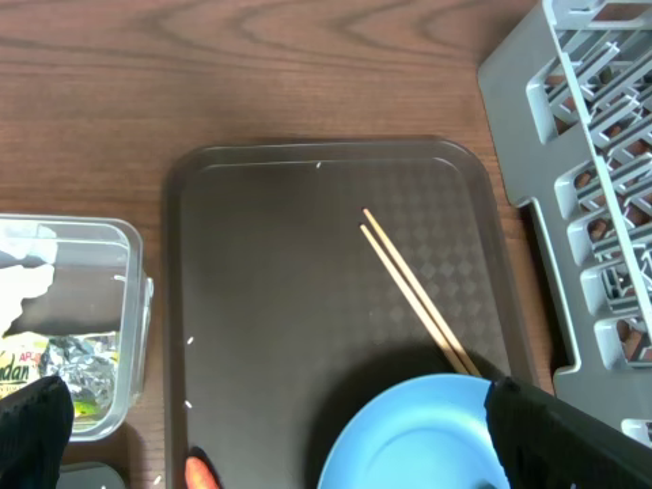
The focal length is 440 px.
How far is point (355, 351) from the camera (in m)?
0.366
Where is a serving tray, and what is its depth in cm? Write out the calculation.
Location: (251, 272)
Opposite edges: (171, 319), (520, 307)
Apparent span = √((520 - 171)² + (319 - 307)²) = 349 px
Real span ≈ 30.2 cm
Depth = focal length · real span / apparent span = 440 · 30.2 / 349 = 38.1 cm
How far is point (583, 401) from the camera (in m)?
0.348
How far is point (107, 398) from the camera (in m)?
0.302
